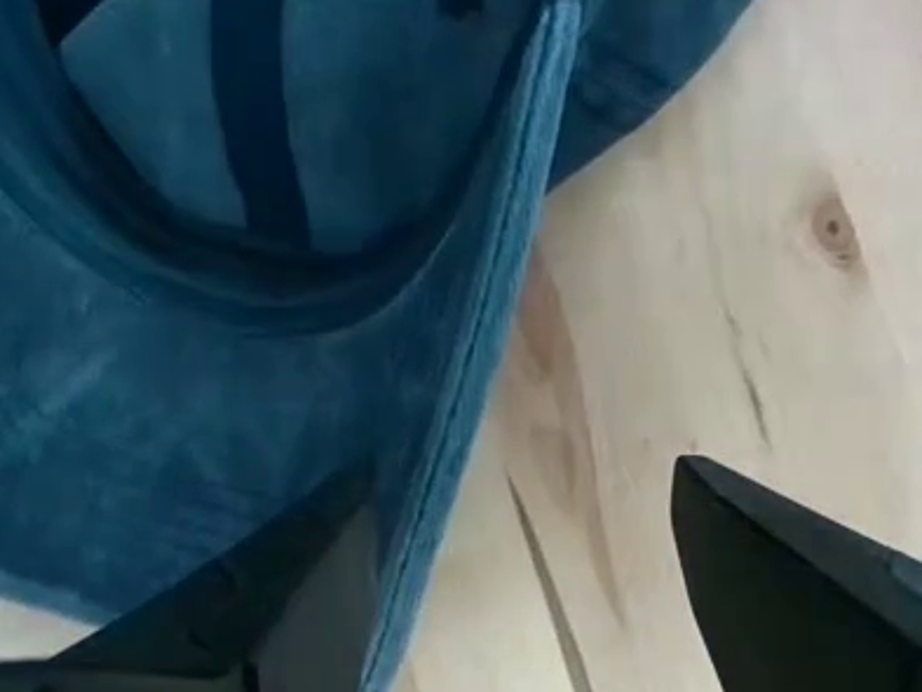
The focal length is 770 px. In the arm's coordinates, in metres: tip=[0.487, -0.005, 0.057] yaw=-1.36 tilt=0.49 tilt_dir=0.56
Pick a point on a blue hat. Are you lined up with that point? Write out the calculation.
Blue hat: at (163, 170)
Spot straight below the gripper: (571, 484)
Gap right in the picture: about -0.094 m
Gap up in the picture: about 0.073 m
Picture right, in the arm's axes = (cos(yaw), sin(yaw)) = (cos(-1.36), sin(-1.36)) = (0.209, -0.978)
Picture up, in the arm's axes = (-sin(yaw), cos(yaw)) = (0.978, 0.209)
Move = gap right * picture right + gap up * picture up = -0.094 * (0.209, -0.978) + 0.073 * (0.978, 0.209) = (0.052, 0.107) m
Goal = tip + move = (0.487, -0.005) + (0.052, 0.107) = (0.539, 0.102) m
Distance to move = sqrt(0.052^2 + 0.107^2) = 0.119 m
Lined up (within 0.02 m)? 0.119 >= 0.02, so no
